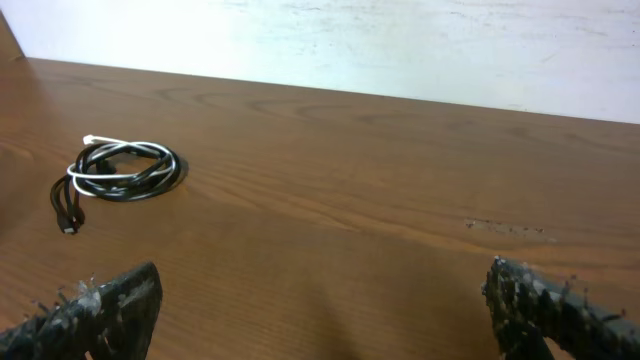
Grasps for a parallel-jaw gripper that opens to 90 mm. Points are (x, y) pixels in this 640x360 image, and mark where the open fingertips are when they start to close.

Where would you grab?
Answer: [[129, 172], [182, 148]]

